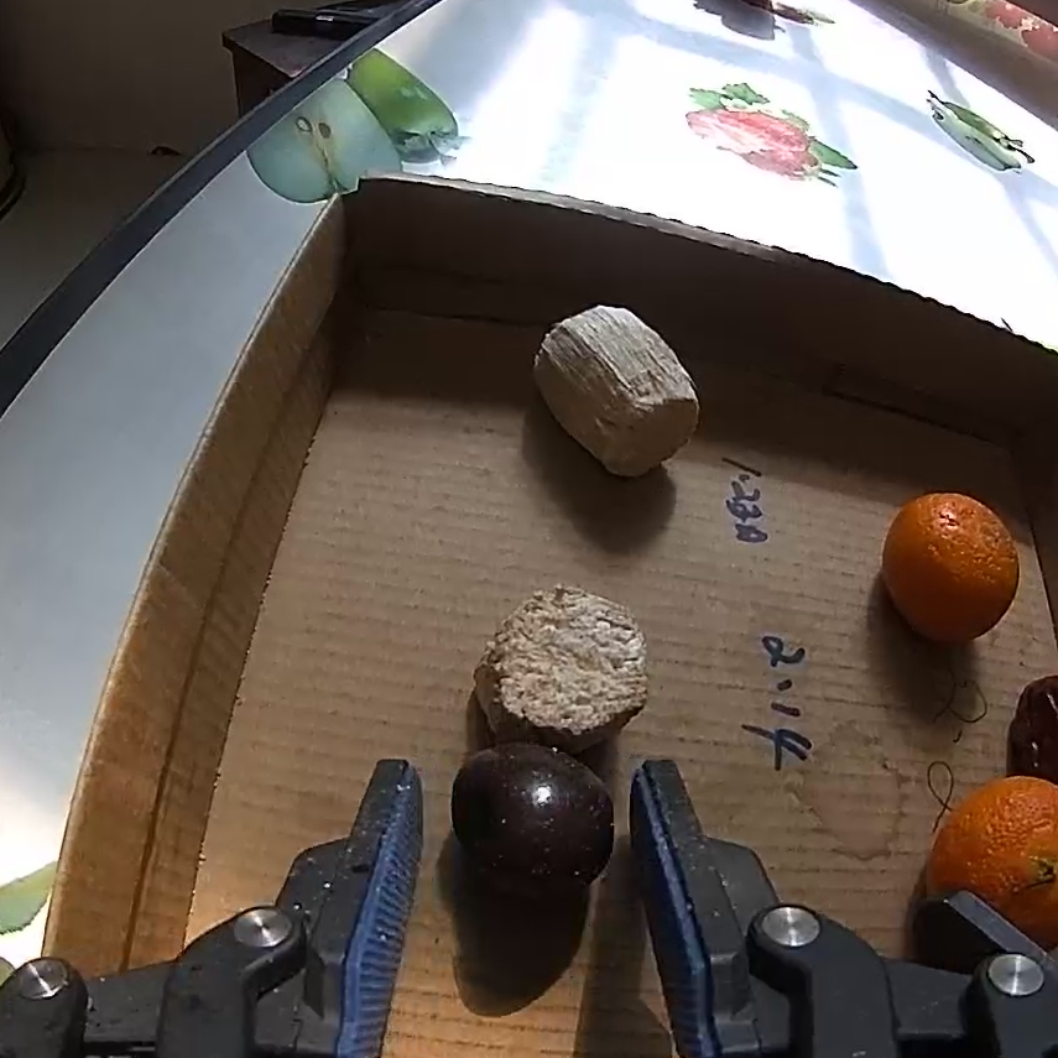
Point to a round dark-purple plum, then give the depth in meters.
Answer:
(533, 822), 0.109 m
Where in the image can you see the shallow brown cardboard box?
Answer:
(234, 541)
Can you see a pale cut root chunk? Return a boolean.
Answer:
true
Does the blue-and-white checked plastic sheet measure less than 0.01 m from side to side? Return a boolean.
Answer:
This image doesn't seem to have a blue-and-white checked plastic sheet in it.
